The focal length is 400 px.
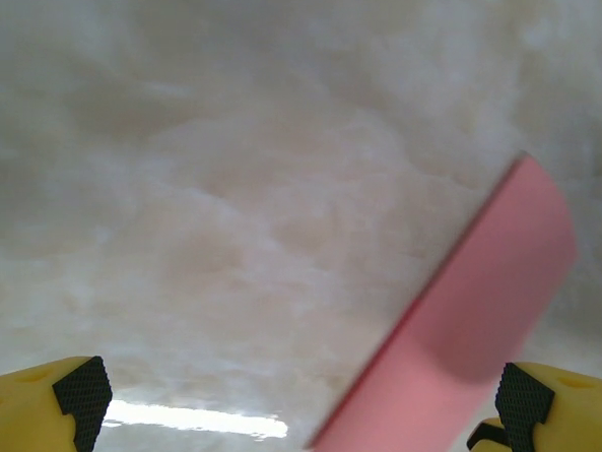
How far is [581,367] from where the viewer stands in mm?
290

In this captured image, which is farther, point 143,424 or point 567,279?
point 567,279

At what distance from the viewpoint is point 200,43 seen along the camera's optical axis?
0.14m

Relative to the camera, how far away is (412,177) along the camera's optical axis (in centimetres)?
19.4

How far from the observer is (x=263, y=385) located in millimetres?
176

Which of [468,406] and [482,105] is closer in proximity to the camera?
[482,105]

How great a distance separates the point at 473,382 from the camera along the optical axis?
0.24 meters

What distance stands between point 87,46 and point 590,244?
310 millimetres

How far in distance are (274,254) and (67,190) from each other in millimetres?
80

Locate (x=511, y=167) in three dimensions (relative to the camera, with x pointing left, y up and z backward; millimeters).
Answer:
(-118, 33, -224)

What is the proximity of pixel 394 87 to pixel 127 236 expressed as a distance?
0.426 feet

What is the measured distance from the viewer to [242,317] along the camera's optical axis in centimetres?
16.6

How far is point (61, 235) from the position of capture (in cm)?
13.3

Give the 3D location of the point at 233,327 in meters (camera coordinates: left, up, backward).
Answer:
(0.028, -0.042, -0.165)

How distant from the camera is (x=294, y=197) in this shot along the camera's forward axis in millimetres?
169

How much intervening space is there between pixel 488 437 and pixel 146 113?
0.598ft

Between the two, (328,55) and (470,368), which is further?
(470,368)
